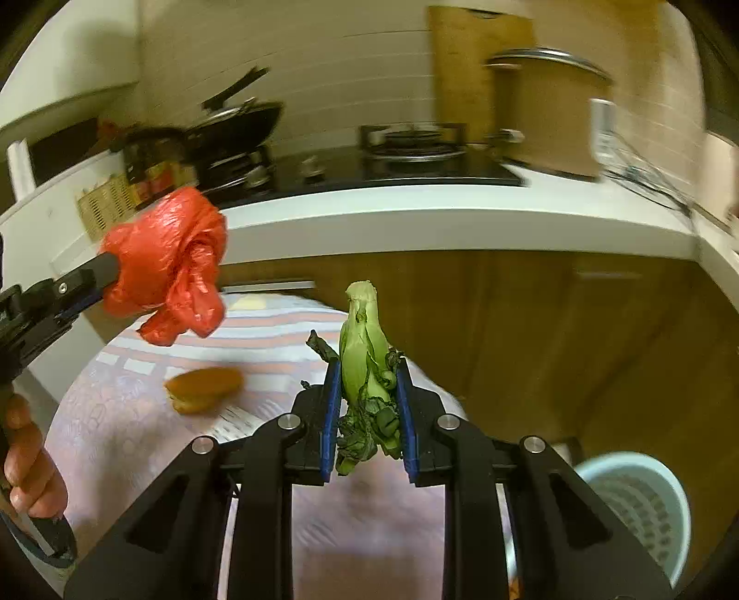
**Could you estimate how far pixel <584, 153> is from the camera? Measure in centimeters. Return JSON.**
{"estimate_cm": 33}

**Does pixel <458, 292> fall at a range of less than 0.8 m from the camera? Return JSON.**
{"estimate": true}

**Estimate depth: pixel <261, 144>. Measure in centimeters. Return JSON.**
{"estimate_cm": 54}

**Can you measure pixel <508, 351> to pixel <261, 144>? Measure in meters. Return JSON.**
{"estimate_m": 0.65}

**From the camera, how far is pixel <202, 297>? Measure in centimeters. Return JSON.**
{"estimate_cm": 12}

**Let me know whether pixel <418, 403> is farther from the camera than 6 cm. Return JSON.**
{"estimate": true}

